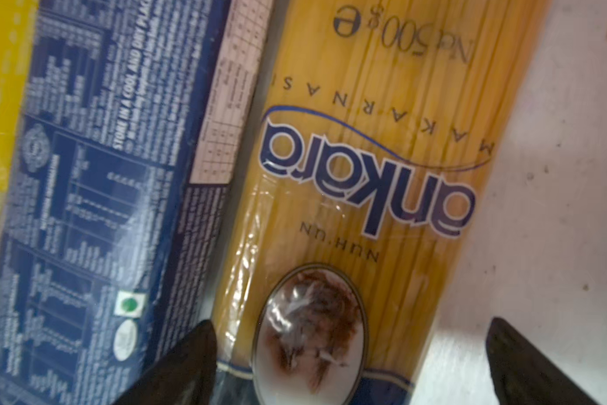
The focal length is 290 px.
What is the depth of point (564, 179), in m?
0.110
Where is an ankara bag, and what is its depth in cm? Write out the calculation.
Position in the image: (375, 132)
Edges: (257, 134), (483, 191)
Size in pixels = sqrt((483 - 257)^2 + (191 - 134)^2) = 233 px
True size ≈ 7.9 cm
Depth = focal length * true size / size in pixels = 290 * 7.9 / 233 = 9.8 cm
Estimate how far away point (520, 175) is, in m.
0.112
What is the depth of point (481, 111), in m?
0.092
